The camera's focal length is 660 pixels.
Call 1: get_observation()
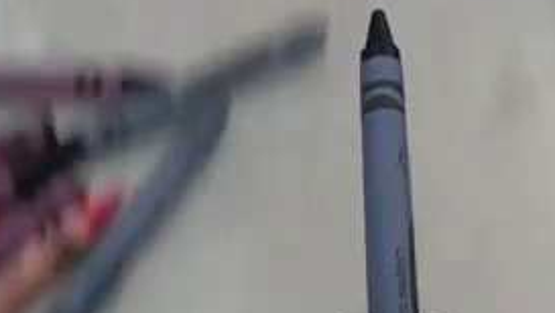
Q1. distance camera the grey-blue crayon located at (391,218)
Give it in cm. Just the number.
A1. 10.5

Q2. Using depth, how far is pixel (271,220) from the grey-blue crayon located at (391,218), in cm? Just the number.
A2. 6.2

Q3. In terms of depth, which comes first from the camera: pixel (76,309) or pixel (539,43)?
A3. pixel (76,309)

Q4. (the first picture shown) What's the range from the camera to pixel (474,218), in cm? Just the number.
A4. 17.2

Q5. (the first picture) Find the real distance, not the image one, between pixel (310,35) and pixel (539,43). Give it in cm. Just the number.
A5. 7.9

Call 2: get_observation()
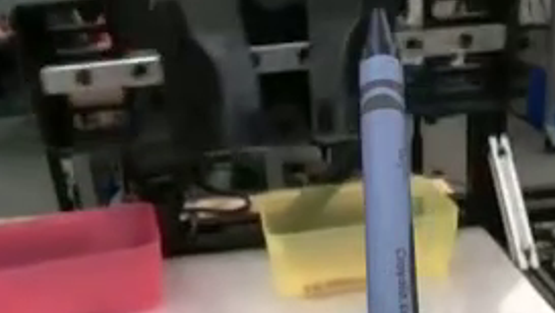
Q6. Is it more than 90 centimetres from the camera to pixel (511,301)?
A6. No

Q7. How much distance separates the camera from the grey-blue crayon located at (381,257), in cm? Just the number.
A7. 10.3

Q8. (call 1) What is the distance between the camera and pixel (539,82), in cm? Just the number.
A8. 20.7

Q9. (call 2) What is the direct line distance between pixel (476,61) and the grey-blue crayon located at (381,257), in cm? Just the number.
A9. 23.3

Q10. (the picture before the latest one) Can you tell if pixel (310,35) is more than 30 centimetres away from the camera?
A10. No

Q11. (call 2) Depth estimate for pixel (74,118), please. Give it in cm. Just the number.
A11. 28.0

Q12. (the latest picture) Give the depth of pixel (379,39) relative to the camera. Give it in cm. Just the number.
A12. 12.6

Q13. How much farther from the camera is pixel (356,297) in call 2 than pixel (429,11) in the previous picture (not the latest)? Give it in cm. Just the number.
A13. 39.6

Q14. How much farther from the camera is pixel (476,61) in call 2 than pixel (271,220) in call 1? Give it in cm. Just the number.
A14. 15.0

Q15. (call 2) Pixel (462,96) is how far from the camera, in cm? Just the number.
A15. 32.1

